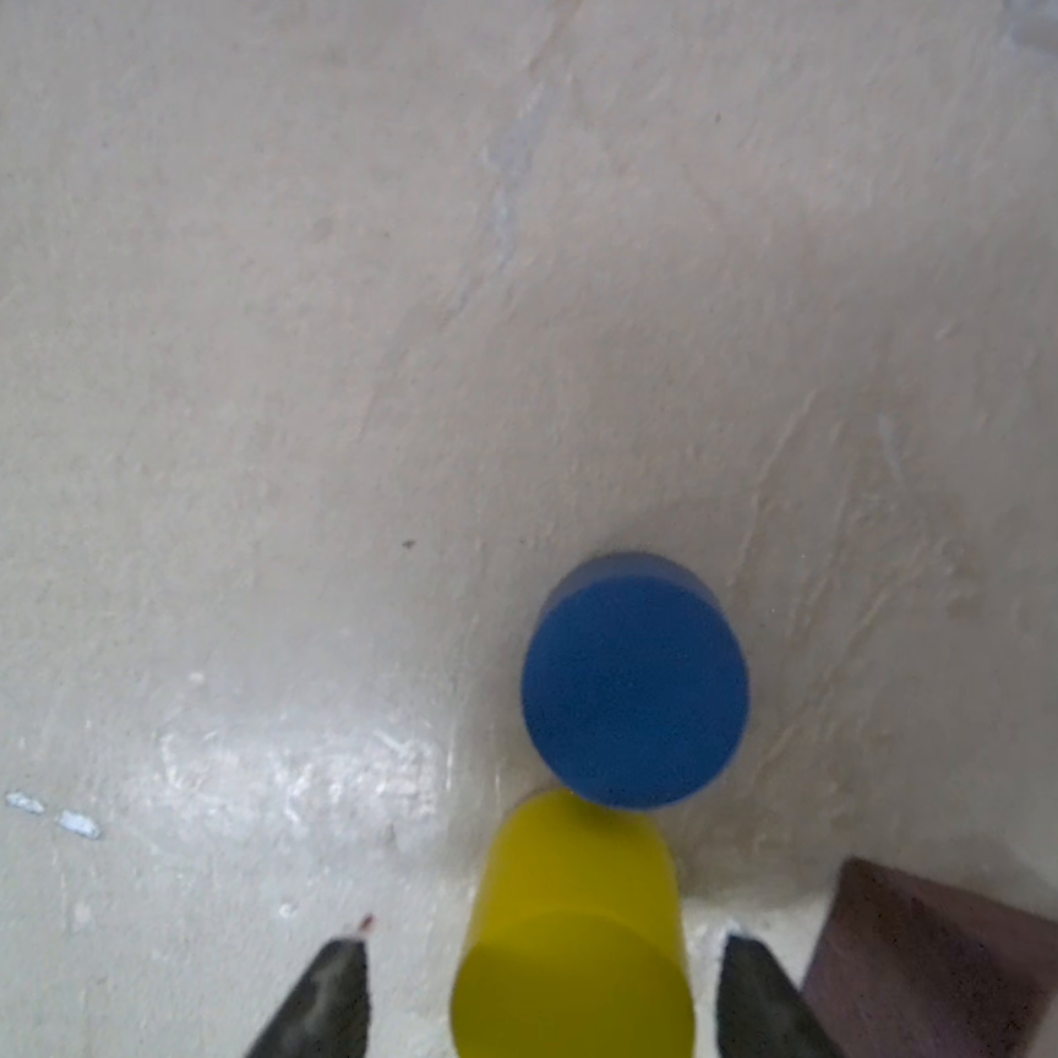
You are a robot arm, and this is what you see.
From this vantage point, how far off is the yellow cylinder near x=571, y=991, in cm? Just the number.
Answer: 9.8
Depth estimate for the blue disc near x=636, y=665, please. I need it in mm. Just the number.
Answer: 107
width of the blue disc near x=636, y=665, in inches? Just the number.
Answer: 1.2
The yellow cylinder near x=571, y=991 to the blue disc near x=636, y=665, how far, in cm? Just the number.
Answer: 3.7
